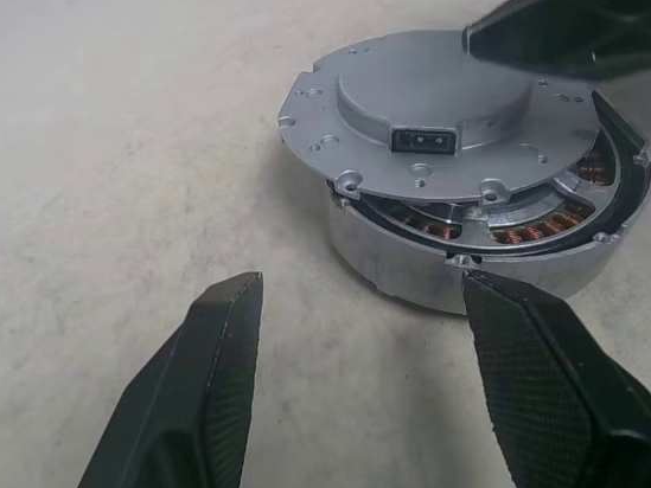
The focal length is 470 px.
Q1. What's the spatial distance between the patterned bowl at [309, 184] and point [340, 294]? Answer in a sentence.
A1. No patterned bowl in view, so I can't say.

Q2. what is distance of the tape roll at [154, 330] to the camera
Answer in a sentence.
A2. I don't see a tape roll.

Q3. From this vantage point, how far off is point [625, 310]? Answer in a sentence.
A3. It's 0.129 m away.

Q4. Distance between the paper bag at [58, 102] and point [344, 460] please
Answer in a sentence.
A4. I can't spot any paper bag.

